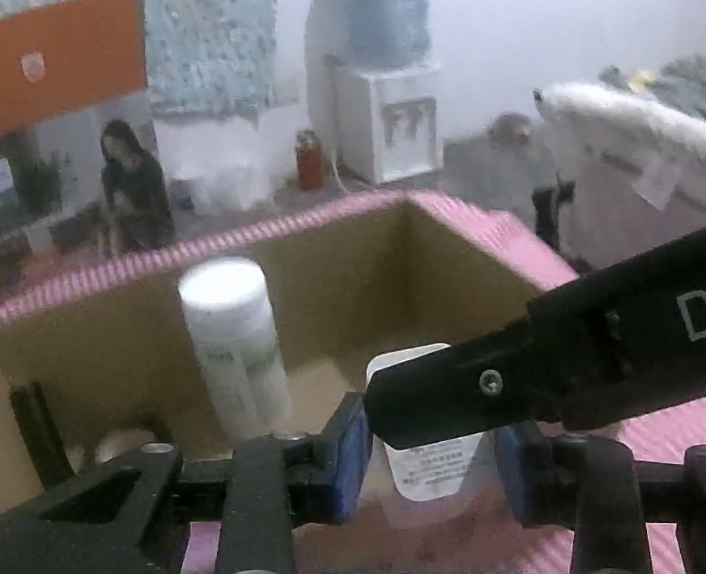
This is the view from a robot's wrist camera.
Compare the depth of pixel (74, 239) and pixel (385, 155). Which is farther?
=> pixel (385, 155)
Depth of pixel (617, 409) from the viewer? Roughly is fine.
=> 8 centimetres
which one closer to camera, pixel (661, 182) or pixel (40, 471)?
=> pixel (40, 471)
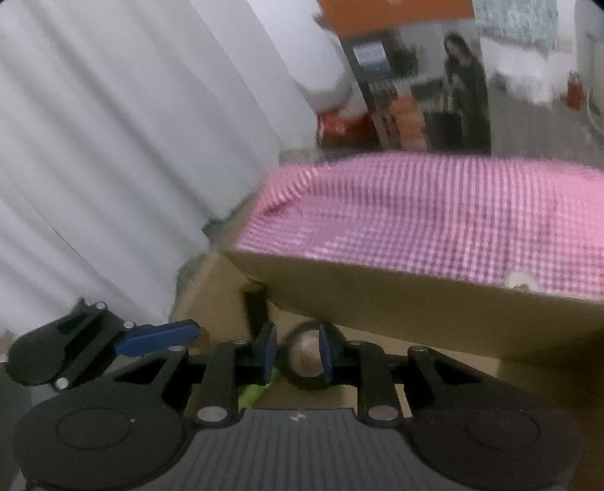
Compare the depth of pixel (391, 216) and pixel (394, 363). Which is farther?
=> pixel (391, 216)
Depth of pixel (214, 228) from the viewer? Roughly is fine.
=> 125 centimetres
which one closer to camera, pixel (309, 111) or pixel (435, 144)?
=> pixel (435, 144)
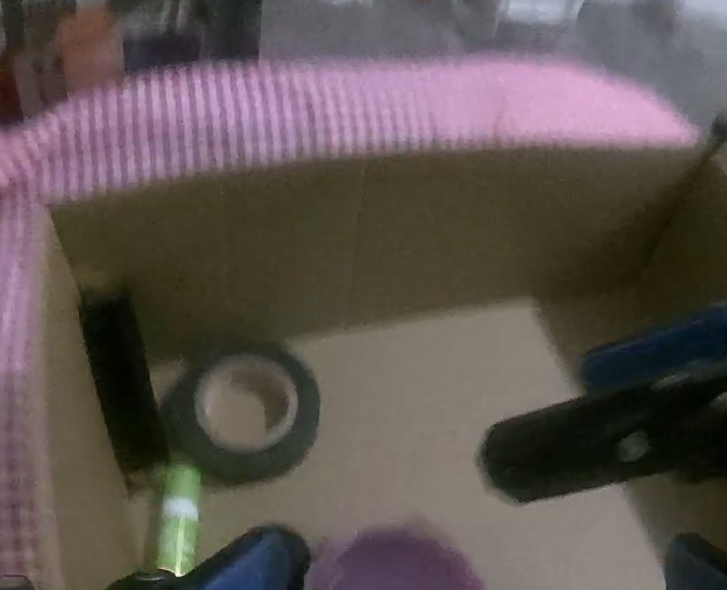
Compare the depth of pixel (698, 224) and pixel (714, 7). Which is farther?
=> pixel (714, 7)
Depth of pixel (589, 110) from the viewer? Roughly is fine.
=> 47 centimetres
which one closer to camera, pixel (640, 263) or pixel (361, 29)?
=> pixel (640, 263)
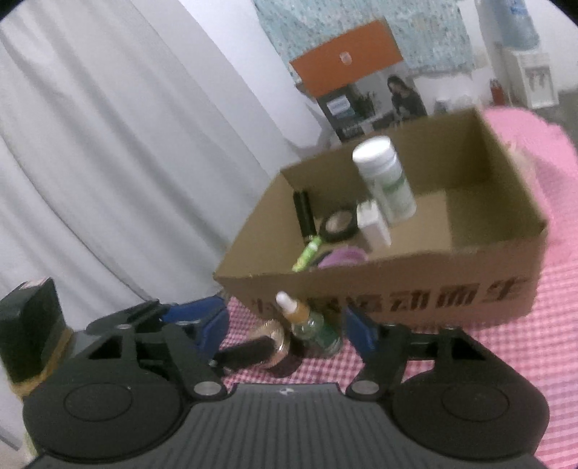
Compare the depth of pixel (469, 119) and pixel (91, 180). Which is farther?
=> pixel (91, 180)
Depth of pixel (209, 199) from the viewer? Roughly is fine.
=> 129 centimetres
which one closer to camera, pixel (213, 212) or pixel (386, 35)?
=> pixel (386, 35)
